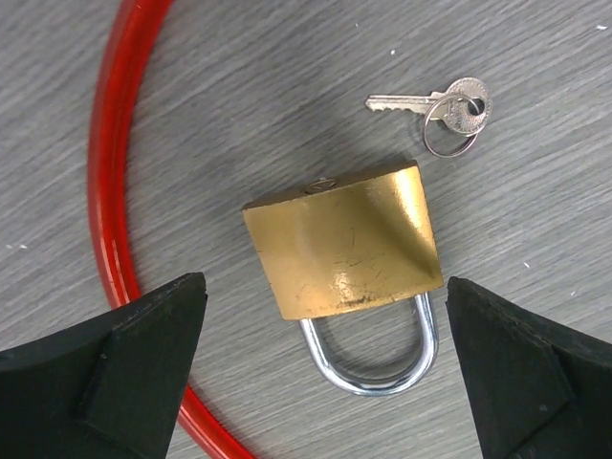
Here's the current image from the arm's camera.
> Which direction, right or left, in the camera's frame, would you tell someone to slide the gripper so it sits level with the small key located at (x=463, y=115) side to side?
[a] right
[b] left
[a] right
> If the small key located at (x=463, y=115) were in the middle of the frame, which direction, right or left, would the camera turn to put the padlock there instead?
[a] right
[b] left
[b] left
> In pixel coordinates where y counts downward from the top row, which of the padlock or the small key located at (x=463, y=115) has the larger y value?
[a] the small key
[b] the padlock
[b] the padlock
